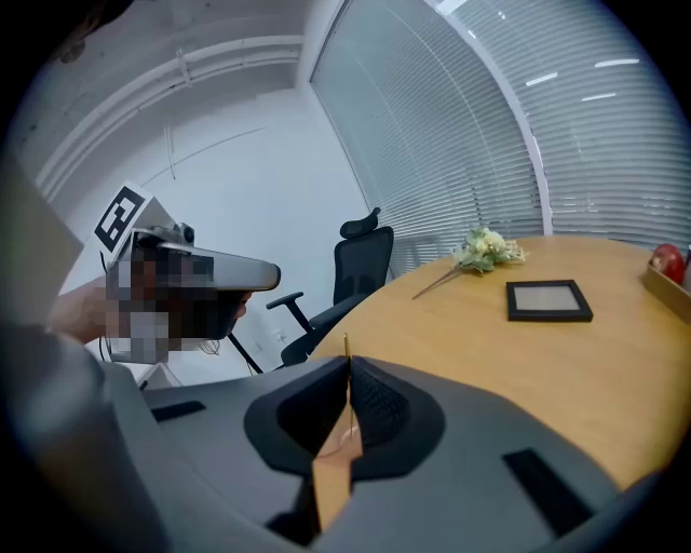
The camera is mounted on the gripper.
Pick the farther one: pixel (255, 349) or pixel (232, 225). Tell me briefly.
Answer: pixel (255, 349)
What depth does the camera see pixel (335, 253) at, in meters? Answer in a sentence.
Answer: That's 1.21 m.
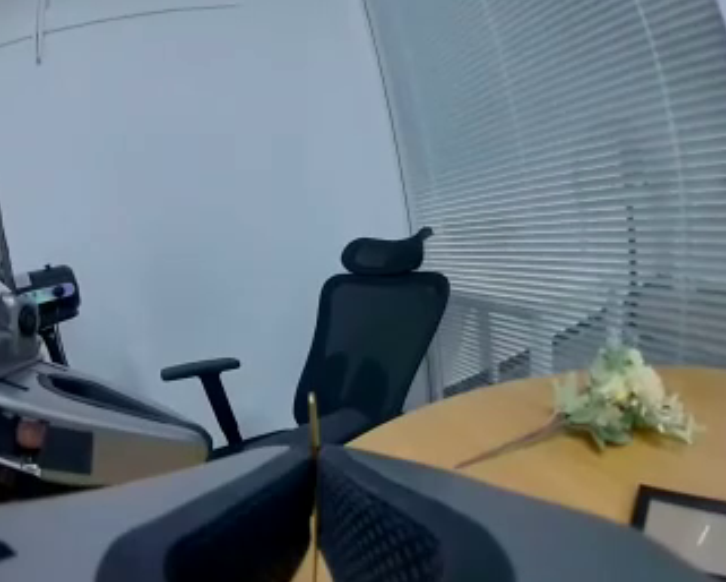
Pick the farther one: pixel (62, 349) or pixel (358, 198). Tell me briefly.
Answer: pixel (358, 198)
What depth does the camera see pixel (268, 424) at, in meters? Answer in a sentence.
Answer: That's 1.38 m.
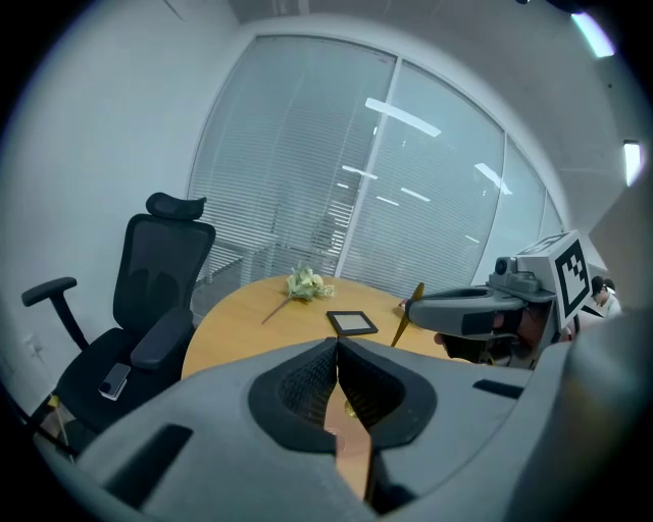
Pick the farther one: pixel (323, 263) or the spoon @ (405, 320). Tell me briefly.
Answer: pixel (323, 263)
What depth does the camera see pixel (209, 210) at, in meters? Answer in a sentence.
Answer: That's 0.78 m.
